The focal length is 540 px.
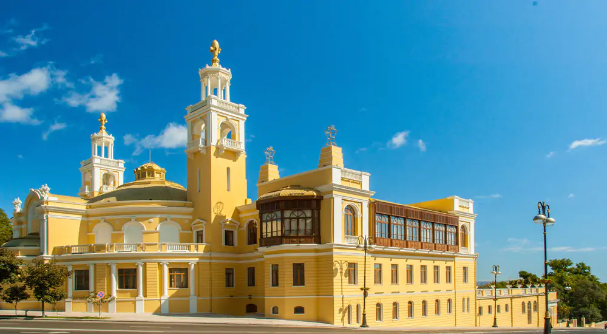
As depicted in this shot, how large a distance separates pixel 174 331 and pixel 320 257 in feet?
46.4

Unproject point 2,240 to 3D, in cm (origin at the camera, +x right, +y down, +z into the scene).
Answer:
(-3859, 944, 6856)

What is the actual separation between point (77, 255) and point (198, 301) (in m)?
11.3

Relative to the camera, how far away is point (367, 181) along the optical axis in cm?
4497

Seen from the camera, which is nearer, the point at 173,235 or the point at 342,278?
the point at 342,278

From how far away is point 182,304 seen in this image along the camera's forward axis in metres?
46.7

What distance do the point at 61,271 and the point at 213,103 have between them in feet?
66.0

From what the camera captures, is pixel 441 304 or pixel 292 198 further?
pixel 441 304

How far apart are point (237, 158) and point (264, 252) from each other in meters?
12.4

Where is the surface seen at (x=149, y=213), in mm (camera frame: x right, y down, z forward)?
(-14458, 4363, 50312)

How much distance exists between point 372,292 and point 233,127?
21280 mm

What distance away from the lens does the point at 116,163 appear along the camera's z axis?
73.9m

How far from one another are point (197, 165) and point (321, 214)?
1609 cm

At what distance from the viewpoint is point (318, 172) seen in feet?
141

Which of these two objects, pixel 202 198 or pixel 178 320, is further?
pixel 202 198

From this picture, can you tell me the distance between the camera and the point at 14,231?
58.2 meters

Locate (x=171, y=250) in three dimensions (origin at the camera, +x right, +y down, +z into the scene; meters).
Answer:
(-11.70, 7.39, 47.44)

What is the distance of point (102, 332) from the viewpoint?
28.9m

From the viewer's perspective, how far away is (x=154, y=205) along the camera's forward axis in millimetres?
50656

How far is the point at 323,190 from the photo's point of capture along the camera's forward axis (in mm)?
41969

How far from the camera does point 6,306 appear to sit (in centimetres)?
4956
